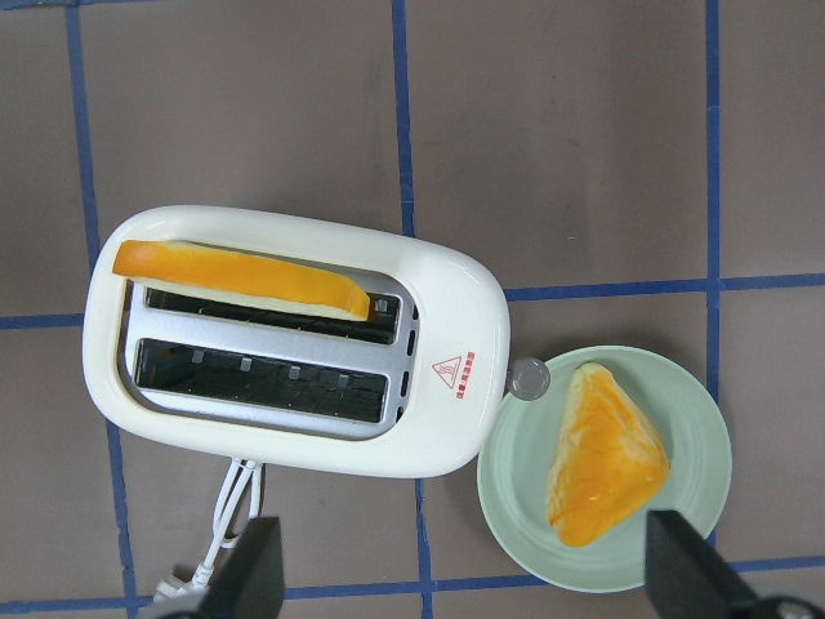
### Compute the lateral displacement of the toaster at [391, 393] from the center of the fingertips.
Left: 0.025 m.

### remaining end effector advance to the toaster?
0.155 m.

